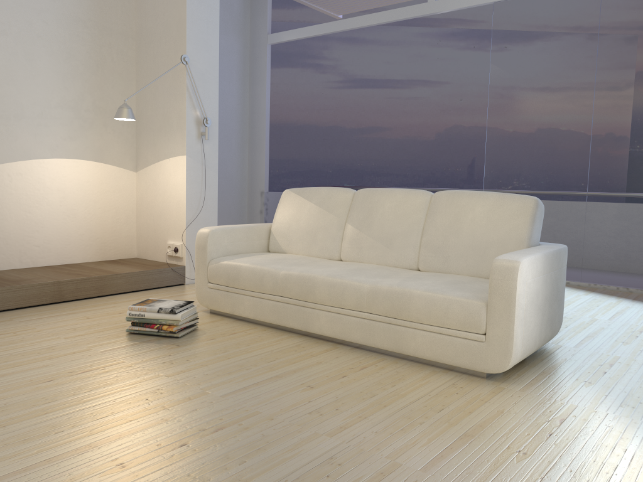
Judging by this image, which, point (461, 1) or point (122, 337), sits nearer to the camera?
point (122, 337)

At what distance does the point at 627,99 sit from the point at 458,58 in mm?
6411

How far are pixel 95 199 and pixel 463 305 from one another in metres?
3.47

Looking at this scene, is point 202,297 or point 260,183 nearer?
point 202,297

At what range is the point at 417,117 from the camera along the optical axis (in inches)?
431

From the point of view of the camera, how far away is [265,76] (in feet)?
24.5

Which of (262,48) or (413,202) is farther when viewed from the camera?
(262,48)

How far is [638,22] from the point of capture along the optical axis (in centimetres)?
481

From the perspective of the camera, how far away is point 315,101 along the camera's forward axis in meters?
10.9

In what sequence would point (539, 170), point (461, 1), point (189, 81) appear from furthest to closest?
point (461, 1), point (539, 170), point (189, 81)

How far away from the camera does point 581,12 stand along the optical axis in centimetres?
508

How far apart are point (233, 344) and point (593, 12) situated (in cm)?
443

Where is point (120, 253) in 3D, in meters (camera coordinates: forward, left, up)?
(5.01, 1.80, -0.12)

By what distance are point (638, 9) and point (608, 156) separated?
1262 mm

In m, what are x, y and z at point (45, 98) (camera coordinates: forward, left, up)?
(4.38, 2.17, 1.12)

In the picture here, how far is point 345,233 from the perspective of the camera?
3684mm

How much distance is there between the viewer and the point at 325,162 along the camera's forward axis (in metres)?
11.0

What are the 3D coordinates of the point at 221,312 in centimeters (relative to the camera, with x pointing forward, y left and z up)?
(365, 66, -47)

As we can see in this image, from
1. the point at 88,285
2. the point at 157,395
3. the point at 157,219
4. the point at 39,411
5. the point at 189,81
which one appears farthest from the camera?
the point at 157,219

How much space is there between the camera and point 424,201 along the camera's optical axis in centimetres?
342

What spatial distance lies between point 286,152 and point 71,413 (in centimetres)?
921

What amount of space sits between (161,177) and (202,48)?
114cm

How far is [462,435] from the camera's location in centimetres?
195
